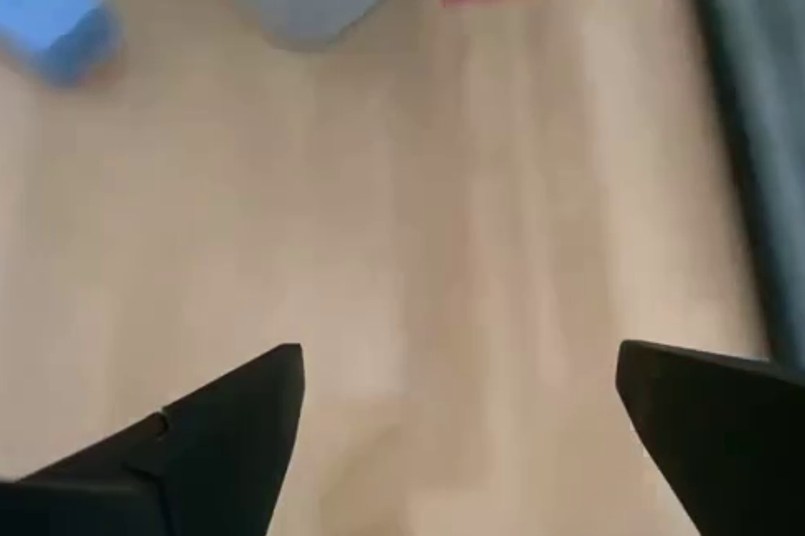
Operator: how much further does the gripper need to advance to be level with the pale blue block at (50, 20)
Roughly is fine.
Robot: 19 cm
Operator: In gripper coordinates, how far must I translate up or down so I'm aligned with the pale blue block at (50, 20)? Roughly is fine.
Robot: Up by 8 cm
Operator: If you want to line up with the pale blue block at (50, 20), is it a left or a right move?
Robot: Left
